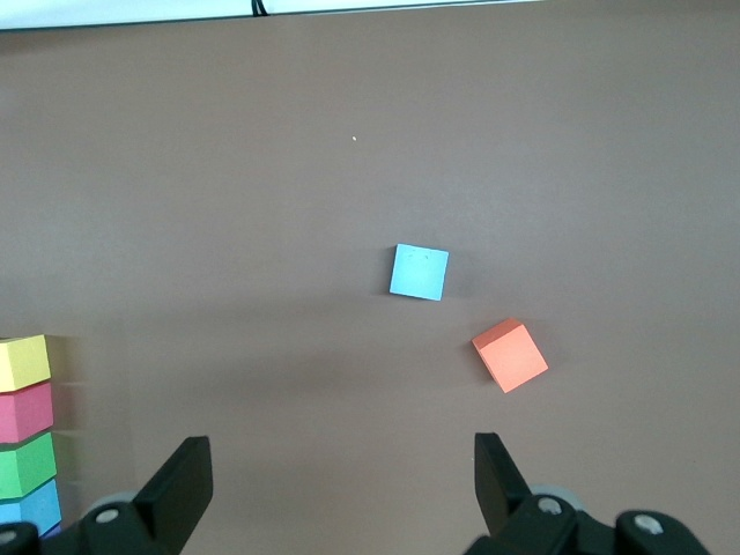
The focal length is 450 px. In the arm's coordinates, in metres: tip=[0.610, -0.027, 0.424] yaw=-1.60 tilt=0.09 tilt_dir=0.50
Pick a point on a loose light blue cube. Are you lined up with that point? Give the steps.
Loose light blue cube: at (419, 272)
Going straight down, the gripper lands at: (377, 312)
Offset right in the image ≈ 0.051 m
Offset up in the image ≈ 0.054 m
Image right, in the arm's axes = (cos(yaw), sin(yaw)) = (cos(-1.60), sin(-1.60)) = (-0.029, -1.000)
Image up, in the arm's axes = (-sin(yaw), cos(yaw)) = (1.000, -0.029)
Move = offset right × image right + offset up × image up = 0.051 × (-0.029, -1.000) + 0.054 × (1.000, -0.029) = (0.053, -0.053) m
Goal = tip + move = (0.610, -0.027) + (0.053, -0.053) = (0.663, -0.080) m
Length of the move = √(0.053² + (-0.053)²) = 0.075 m
Lined up (within 0.02 m)? 0.075 ≥ 0.02, so no
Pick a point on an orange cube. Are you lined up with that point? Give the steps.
Orange cube: at (510, 356)
Going straight down, the gripper lands at: (377, 312)
Offset right in the image ≈ 0.160 m
Offset up in the image ≈ -0.049 m
Image right, in the arm's axes = (cos(yaw), sin(yaw)) = (cos(-1.60), sin(-1.60)) = (-0.029, -1.000)
Image up, in the arm's axes = (-sin(yaw), cos(yaw)) = (1.000, -0.029)
Move = offset right × image right + offset up × image up = 0.160 × (-0.029, -1.000) + (-0.049) × (1.000, -0.029) = (-0.054, -0.159) m
Goal = tip + move = (0.610, -0.027) + (-0.054, -0.159) = (0.556, -0.186) m
Length of the move = √((-0.054)² + (-0.159)²) = 0.168 m
Lined up (within 0.02 m)? 0.168 ≥ 0.02, so no
